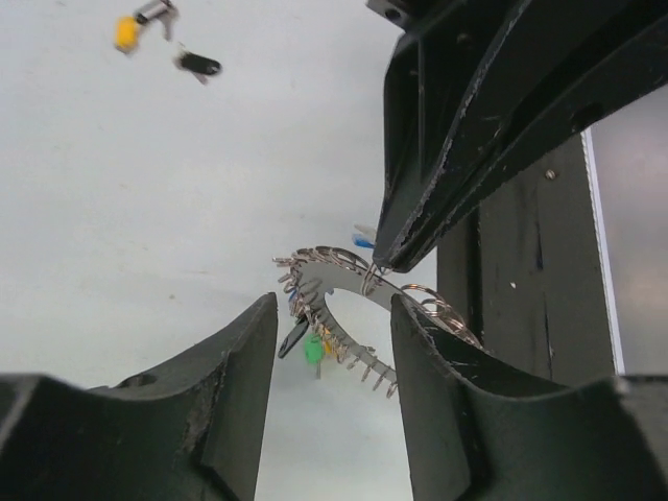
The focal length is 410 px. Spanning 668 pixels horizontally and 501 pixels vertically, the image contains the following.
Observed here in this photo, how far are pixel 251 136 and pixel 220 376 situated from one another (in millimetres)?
405

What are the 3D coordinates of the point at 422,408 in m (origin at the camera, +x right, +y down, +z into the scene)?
(0.020, 0.037, 0.097)

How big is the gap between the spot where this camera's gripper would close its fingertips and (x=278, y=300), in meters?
0.25

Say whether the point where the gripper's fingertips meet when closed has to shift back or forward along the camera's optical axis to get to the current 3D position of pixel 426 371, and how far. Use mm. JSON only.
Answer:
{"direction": "back", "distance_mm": 58}

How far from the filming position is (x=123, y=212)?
416 millimetres

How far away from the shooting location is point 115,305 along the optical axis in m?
0.39

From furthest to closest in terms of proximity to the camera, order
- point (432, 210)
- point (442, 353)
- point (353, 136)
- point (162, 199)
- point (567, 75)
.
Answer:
point (353, 136)
point (162, 199)
point (432, 210)
point (567, 75)
point (442, 353)

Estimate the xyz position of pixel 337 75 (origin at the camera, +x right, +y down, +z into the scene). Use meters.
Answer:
(0.000, -0.208, 0.476)

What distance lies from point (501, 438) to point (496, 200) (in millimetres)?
402

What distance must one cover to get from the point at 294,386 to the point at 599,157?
40.2 cm

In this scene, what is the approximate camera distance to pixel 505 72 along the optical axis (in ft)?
0.37

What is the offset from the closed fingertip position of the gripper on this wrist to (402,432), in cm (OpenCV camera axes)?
(5.8, 13.7, 20.2)

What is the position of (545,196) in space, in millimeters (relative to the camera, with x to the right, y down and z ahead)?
(217, -60, 424)

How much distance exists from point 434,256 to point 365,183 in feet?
0.34

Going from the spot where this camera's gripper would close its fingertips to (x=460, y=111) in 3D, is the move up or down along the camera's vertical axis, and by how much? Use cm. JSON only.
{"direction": "up", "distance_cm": 6.0}

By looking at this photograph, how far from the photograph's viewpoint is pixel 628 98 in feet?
0.37

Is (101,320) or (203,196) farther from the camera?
(203,196)

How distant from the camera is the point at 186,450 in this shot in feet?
0.20

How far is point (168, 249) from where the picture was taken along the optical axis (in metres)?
0.40

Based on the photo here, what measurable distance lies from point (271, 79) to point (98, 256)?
270 mm

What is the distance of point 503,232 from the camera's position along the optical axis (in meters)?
0.41

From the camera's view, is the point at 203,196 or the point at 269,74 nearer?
the point at 203,196

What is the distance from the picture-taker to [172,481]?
6.3 centimetres

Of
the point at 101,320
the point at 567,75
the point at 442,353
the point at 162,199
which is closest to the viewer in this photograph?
the point at 442,353

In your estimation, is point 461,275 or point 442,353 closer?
point 442,353

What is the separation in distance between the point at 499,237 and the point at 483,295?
0.210 feet

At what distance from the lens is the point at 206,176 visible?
1.411 ft
